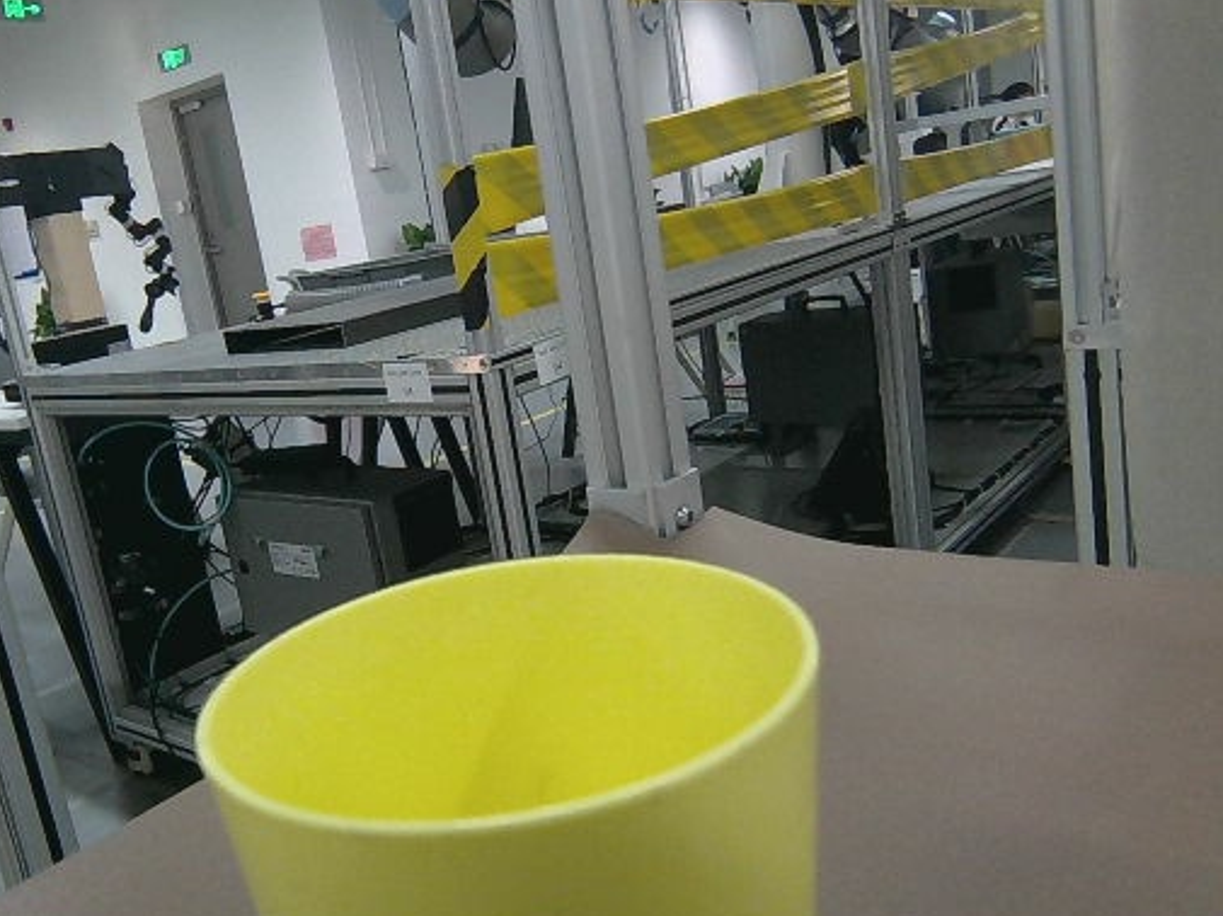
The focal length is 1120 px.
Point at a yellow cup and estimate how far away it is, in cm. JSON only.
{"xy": [517, 786], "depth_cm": 17.6}
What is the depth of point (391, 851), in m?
0.11
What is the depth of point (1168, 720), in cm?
26.5
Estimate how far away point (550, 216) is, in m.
0.41
